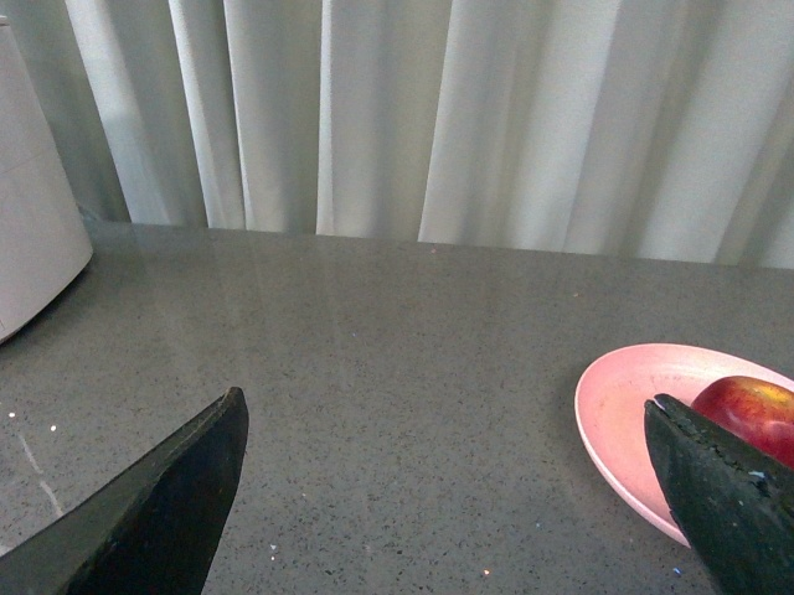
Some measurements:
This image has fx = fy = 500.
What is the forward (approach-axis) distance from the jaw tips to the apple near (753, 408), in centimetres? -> 18.2 cm
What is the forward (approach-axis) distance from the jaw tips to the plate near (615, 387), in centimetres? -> 27.6 cm
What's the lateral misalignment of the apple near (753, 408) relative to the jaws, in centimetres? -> right: 24.1 cm
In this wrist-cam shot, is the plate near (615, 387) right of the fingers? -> yes
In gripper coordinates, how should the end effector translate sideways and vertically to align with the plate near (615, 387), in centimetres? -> right: 19.3 cm, then down: 22.3 cm
